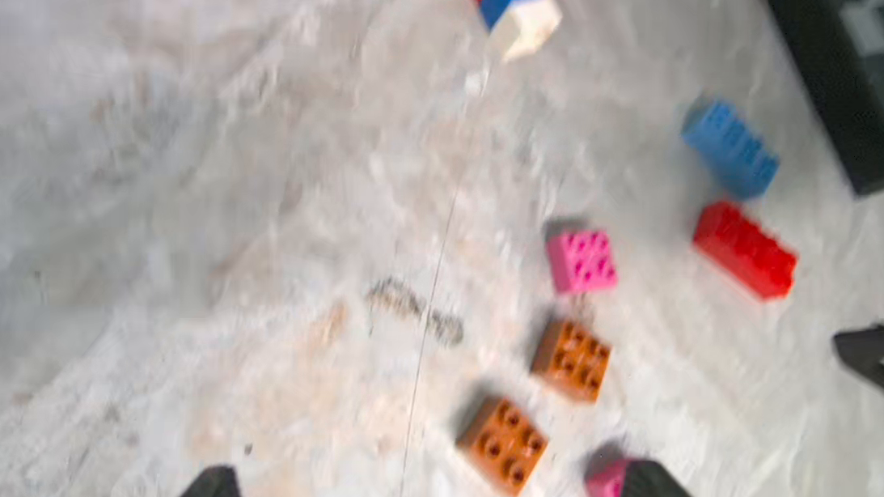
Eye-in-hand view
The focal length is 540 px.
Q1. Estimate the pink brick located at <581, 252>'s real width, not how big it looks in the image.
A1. 3.5 centimeters.

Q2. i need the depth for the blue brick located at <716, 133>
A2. 37.9 centimeters.

